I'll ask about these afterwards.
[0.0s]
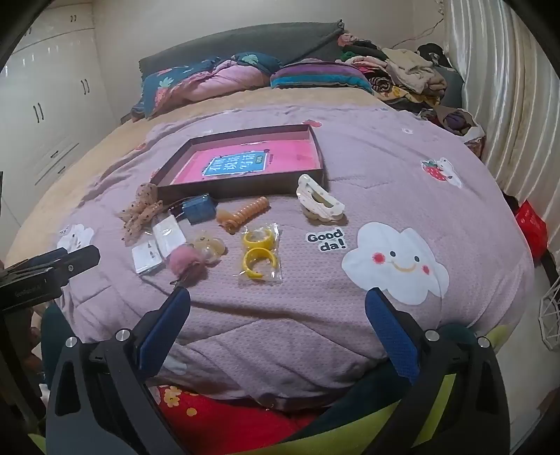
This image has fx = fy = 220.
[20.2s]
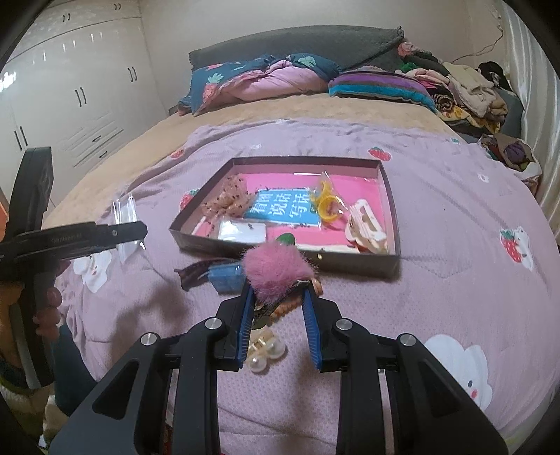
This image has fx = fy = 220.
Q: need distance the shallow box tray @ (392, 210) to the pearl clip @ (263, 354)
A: 232 mm
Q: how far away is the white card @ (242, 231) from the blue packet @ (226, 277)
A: 83 mm
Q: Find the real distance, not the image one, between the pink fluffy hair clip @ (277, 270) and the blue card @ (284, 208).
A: 232 mm
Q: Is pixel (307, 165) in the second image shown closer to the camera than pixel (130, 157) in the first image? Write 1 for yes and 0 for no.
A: 1
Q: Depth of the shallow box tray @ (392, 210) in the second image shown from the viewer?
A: 256 mm
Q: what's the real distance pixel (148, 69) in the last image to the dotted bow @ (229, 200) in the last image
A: 2960 mm
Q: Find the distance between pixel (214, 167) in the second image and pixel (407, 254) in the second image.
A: 438 mm
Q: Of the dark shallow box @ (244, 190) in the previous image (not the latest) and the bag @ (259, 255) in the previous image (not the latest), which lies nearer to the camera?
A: The bag
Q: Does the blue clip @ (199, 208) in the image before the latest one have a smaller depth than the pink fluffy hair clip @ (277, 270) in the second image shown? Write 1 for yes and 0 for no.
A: 0
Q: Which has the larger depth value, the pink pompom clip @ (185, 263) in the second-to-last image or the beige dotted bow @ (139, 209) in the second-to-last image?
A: The beige dotted bow
